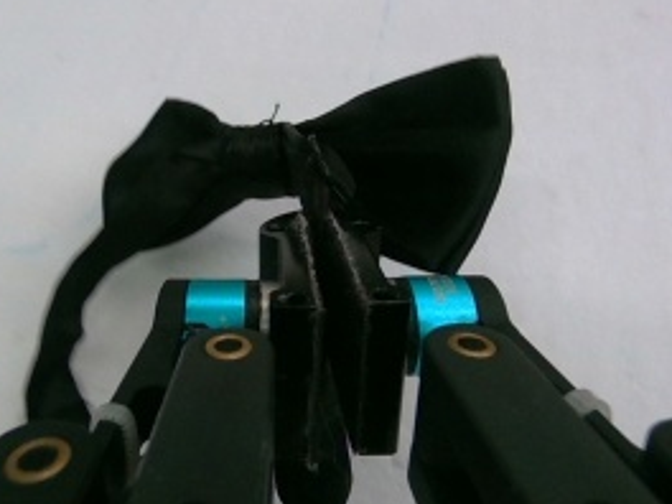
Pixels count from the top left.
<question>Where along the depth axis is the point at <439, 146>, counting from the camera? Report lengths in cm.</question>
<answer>10.7</answer>
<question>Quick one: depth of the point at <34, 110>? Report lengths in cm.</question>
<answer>18.5</answer>
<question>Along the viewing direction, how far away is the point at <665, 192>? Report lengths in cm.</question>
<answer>18.8</answer>
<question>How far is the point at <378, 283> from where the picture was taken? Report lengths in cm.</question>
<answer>8.4</answer>
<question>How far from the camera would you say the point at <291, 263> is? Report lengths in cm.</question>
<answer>9.2</answer>
